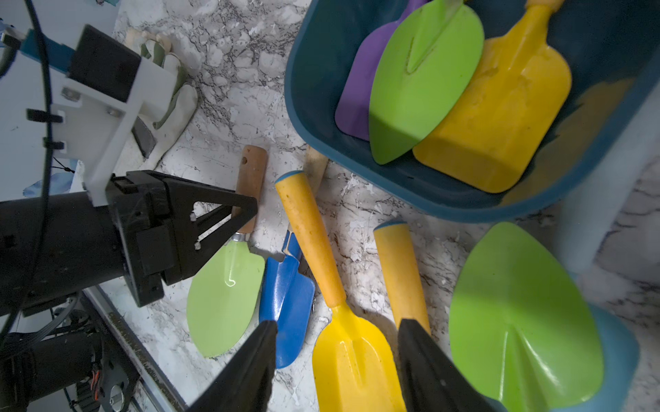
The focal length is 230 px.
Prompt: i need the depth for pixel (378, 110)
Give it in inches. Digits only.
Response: 6.8

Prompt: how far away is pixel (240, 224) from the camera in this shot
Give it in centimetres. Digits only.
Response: 20.1

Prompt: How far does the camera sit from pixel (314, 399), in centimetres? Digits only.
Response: 20.1

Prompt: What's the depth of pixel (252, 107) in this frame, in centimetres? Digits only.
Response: 25.1

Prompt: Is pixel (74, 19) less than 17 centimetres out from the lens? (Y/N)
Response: N.

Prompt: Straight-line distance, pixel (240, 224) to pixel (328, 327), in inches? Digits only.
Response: 4.3

